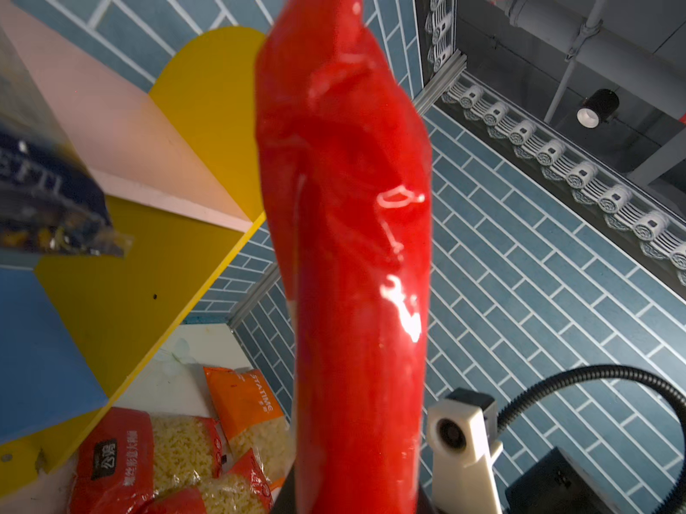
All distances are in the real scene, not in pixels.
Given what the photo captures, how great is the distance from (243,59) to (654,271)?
0.789 m

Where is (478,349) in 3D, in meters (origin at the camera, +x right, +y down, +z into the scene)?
(0.319, 0.206, 0.653)

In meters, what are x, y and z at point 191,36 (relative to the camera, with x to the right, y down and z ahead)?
(-0.191, -0.258, 0.392)

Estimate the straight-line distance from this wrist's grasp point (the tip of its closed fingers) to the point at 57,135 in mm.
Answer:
145

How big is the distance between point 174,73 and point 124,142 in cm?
16.8

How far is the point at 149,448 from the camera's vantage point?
41.2cm

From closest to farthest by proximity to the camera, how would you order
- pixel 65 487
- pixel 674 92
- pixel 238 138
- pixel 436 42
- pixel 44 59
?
pixel 44 59 → pixel 238 138 → pixel 65 487 → pixel 436 42 → pixel 674 92

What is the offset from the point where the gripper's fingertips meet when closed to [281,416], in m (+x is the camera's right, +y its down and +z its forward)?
(-0.146, 0.299, 0.576)

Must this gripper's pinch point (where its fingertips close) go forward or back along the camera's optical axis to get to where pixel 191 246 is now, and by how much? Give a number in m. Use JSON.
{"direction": "forward", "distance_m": 0.225}

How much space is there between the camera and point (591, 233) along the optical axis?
60.8cm

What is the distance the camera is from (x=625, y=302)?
56.6 cm

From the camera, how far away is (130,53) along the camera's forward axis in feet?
1.198

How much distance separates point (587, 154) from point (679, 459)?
585 millimetres

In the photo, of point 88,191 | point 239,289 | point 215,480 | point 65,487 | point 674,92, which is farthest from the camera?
point 674,92

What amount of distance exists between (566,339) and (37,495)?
893mm

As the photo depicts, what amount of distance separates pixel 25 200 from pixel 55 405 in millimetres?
331

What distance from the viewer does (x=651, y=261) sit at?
22.10 inches

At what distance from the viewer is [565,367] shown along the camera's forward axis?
1.921 ft

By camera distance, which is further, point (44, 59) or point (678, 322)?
point (678, 322)

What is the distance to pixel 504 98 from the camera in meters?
0.726

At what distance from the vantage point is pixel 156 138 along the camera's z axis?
26.5cm

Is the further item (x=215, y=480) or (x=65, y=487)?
(x=215, y=480)

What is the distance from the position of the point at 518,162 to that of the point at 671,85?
1720mm

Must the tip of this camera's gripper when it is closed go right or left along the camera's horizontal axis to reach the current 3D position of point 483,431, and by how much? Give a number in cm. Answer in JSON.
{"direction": "right", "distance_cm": 7.7}

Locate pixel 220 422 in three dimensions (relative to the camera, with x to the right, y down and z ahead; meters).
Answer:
(-0.248, 0.316, 0.567)

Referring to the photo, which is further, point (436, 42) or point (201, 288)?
point (436, 42)

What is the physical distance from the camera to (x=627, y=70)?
167.3 centimetres
